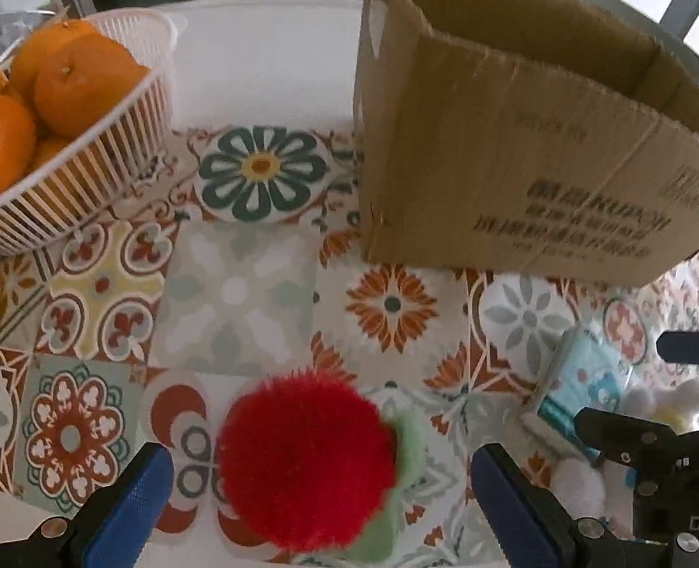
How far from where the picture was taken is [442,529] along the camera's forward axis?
17.9 centimetres

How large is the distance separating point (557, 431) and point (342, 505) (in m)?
0.13

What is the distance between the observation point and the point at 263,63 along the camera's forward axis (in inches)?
13.28

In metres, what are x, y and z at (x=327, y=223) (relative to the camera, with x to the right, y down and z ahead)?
(-0.014, -0.040, 0.255)

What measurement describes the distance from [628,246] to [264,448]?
23.5cm

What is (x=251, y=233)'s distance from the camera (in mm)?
247

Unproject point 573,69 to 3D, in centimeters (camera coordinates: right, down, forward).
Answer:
(17.4, -17.2, 23.5)

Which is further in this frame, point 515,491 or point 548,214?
point 548,214

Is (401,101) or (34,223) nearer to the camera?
(401,101)

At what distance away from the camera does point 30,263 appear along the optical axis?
0.23m

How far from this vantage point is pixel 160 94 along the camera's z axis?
24.1 cm

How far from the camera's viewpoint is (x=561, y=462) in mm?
186

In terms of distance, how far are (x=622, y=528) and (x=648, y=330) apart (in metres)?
0.16

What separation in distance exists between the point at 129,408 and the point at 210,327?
69mm

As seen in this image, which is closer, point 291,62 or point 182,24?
point 291,62

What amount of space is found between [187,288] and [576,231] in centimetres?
23.1

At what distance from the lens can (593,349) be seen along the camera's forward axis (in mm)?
204

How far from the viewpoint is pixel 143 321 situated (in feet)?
0.70

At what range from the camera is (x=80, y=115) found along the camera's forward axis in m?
0.18

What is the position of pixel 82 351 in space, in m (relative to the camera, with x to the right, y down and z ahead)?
(-0.167, 0.037, 0.202)

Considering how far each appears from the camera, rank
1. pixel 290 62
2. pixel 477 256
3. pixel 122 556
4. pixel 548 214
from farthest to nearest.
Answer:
pixel 290 62 > pixel 477 256 > pixel 548 214 > pixel 122 556

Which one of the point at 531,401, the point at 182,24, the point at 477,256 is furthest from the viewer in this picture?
the point at 182,24

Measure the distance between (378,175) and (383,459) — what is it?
12.6 centimetres
